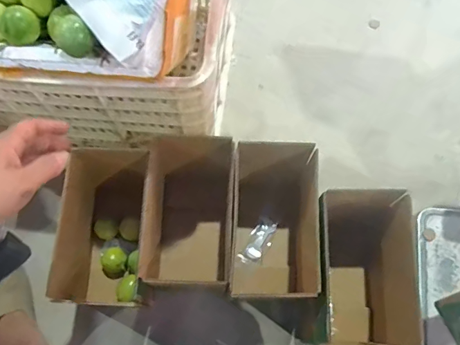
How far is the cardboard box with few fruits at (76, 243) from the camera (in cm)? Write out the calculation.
Edges: (104, 149), (89, 304)
True size ≈ 27.5 cm
Size in the image = √((104 - 89)² + (304 - 149)²) = 156 px
Focal length ≈ 410 px
Distance = focal length · true size / size in the image = 410 · 27.5 / 156 = 72.3 cm
